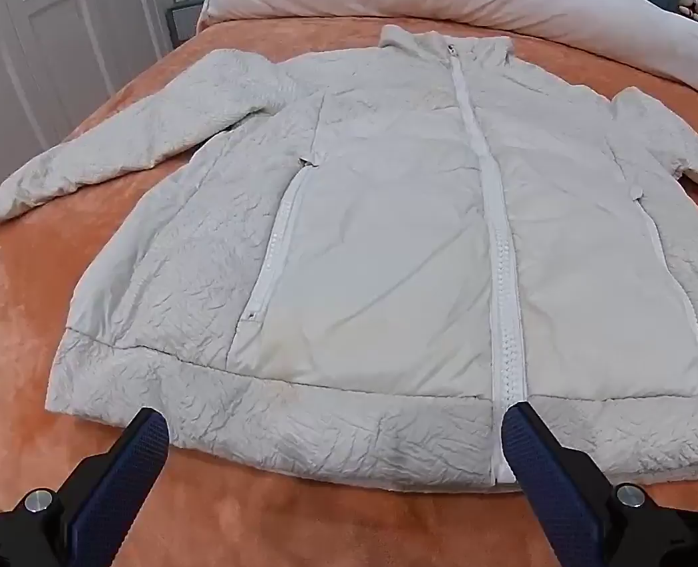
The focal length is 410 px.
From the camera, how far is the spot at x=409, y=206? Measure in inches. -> 9.4
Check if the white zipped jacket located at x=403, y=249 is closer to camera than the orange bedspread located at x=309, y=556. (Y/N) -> N
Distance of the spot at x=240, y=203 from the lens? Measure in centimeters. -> 26.0
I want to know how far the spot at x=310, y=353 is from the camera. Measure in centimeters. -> 18.7
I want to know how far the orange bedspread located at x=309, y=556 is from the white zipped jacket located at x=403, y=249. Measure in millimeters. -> 161
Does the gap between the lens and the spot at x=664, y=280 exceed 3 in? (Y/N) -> Y
